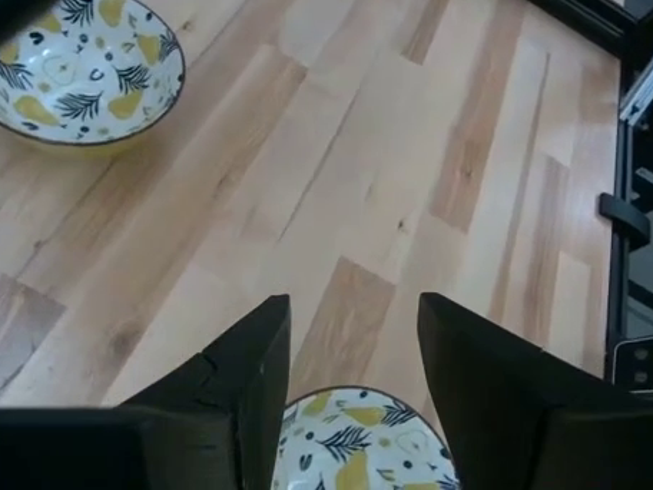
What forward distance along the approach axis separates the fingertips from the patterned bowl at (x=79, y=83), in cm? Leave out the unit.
22.7

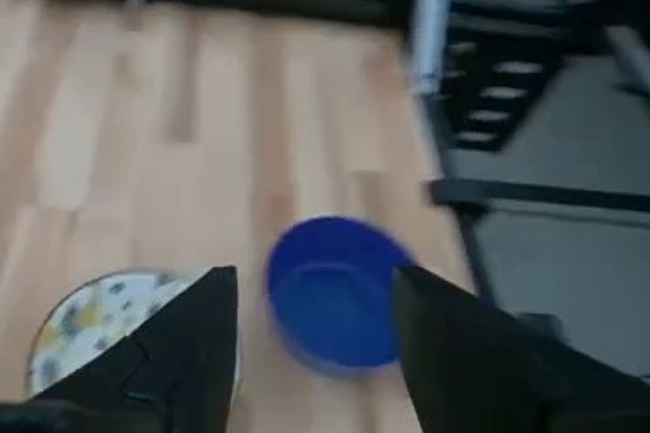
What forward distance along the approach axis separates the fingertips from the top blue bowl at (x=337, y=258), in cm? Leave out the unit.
30.8

